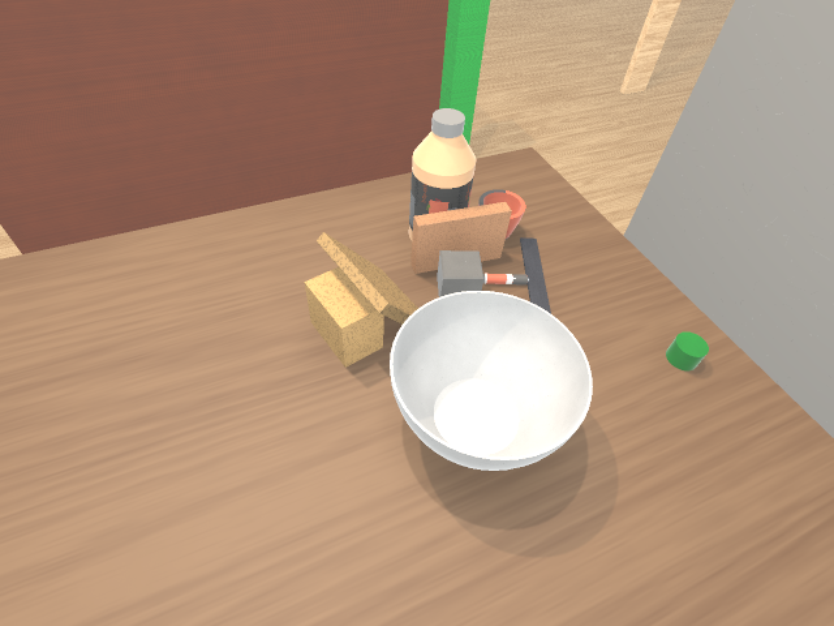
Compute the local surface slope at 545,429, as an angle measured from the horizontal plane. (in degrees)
Around 57 deg
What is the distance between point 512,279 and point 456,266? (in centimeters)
Around 7.0 centimetres
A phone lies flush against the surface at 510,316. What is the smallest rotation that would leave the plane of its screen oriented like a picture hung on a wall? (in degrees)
Around 14 deg
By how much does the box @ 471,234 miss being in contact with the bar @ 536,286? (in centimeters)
Around 2.5 centimetres
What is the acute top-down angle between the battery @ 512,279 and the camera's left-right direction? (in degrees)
Around 0 deg
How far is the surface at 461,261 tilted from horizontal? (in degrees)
Around 0 deg
